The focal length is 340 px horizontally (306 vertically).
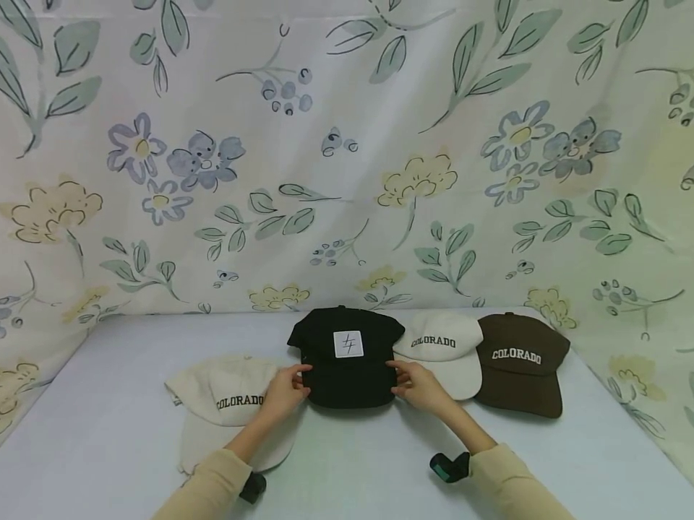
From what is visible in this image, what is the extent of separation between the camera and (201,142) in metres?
0.483

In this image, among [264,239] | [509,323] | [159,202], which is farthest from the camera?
[509,323]

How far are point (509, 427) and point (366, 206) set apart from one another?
454 millimetres

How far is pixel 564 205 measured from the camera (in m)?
0.655

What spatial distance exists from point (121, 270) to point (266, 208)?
32.3 centimetres

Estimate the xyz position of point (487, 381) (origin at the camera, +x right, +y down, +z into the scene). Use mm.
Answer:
(242, 236, 610)

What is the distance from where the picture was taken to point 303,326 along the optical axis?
0.656 m

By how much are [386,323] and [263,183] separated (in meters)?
0.367

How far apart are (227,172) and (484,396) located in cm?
59.7

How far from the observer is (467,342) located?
2.062 ft

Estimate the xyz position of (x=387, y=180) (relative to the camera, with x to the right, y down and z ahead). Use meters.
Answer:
(0.067, -0.147, 0.572)

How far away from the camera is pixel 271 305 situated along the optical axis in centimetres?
75.2

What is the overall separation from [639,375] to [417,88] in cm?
58.4

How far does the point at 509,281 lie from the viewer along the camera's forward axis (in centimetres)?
77.2

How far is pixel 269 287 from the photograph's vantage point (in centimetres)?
71.3

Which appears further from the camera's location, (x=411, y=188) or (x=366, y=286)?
(x=366, y=286)

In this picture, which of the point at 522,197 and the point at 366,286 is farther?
the point at 366,286

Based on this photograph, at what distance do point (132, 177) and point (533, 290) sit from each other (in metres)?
0.838

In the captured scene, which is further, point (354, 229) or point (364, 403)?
point (354, 229)

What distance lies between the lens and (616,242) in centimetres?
59.8

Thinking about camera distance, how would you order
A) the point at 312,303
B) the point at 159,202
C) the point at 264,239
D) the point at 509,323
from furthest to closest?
the point at 312,303 → the point at 509,323 → the point at 264,239 → the point at 159,202

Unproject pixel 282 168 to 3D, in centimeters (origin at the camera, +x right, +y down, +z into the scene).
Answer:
(-10.7, -16.7, 54.8)

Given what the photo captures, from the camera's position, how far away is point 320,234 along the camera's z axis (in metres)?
0.635
